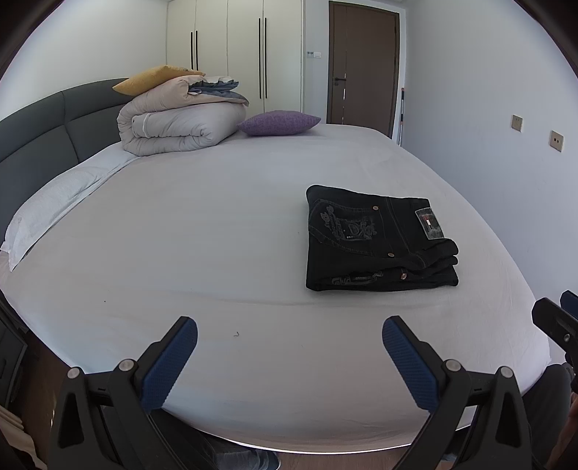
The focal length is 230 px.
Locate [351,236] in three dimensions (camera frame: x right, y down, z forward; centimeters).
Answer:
(10.0, 0.2, 35.1)

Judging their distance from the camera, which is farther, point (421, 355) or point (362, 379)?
point (362, 379)

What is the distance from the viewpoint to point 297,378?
0.194 m

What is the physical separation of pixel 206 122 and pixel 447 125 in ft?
6.649

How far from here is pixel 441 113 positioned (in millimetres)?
1614

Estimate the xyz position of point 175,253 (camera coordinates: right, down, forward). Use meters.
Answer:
(-0.195, 0.029, 0.353)

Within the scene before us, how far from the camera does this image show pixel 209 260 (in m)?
0.340

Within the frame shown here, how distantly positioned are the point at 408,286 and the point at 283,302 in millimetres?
174

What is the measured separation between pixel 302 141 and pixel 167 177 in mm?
604

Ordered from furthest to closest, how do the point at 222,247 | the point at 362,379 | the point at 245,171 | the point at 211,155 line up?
1. the point at 211,155
2. the point at 245,171
3. the point at 222,247
4. the point at 362,379

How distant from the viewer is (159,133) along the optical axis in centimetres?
93.1

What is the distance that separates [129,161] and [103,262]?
0.961 m

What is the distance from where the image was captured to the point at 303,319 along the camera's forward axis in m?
0.254

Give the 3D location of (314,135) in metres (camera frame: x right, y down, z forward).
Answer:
(0.130, -0.518, 1.095)

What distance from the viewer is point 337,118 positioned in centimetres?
275.1

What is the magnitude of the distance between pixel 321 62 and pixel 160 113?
2.430 m

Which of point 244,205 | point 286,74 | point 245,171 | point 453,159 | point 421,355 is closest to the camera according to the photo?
point 421,355

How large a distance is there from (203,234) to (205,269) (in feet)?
0.314

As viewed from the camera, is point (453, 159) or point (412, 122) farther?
point (412, 122)

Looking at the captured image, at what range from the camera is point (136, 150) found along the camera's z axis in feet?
3.330

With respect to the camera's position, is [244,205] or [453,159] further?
[453,159]

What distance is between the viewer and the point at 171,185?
61.1cm

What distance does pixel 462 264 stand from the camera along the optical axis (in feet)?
1.038
